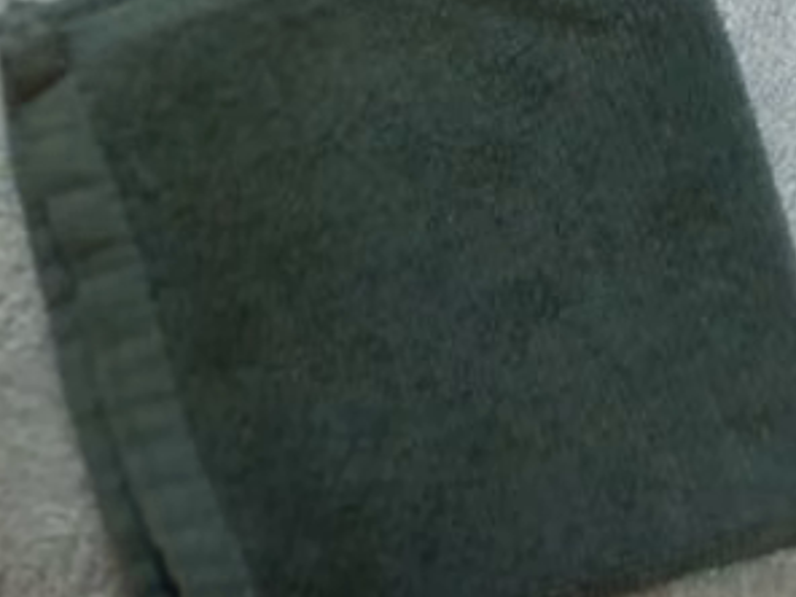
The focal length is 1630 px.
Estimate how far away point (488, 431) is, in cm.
31.1
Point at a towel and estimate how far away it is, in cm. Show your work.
Location: (439, 345)
Endpoints: (64, 386), (762, 157)
Apparent size = √((762 - 64)² + (386 - 157)²) = 735 px
Physical size ≈ 14.0 cm
Distance from the camera = focal length · physical size / apparent size = 1630 · 14.0 / 735 = 31.0 cm
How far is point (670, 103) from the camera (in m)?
0.312
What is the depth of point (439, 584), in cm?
30.5
